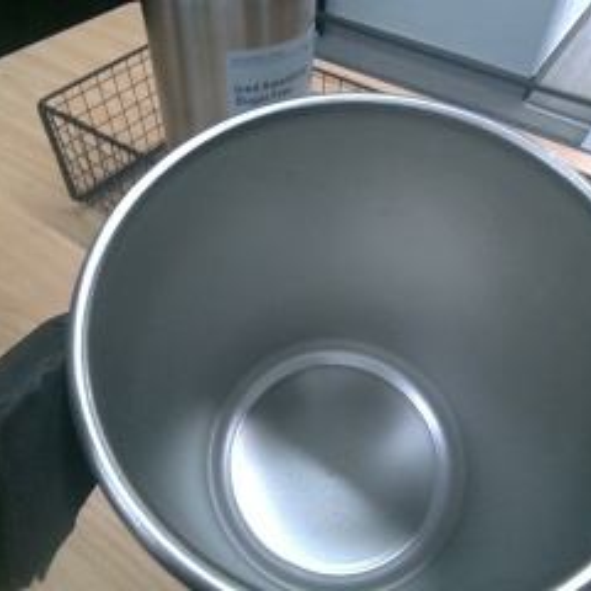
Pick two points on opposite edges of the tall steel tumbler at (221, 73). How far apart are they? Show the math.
True size ≈ 7.9 cm
Endpoints: (156, 73), (311, 73)
Size in pixels = 311 − 156 = 155 px
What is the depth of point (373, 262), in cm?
10.7
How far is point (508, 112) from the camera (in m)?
1.656
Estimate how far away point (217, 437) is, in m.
0.110
